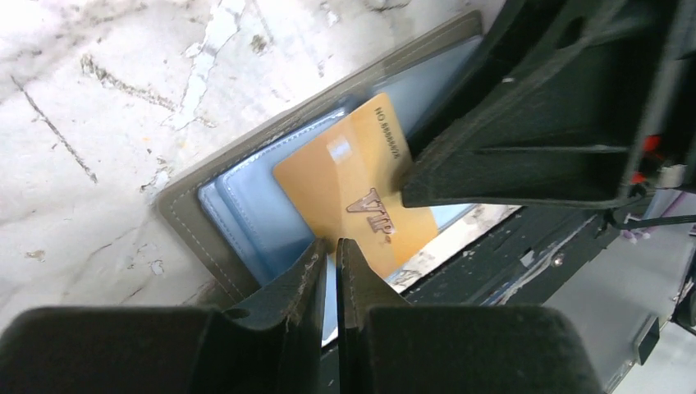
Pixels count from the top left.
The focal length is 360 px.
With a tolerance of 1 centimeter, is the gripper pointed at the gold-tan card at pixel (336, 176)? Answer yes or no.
no
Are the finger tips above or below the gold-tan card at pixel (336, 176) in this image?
below
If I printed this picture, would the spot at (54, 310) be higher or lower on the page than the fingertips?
lower
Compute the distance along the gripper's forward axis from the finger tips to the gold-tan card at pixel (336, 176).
around 1.6 centimeters
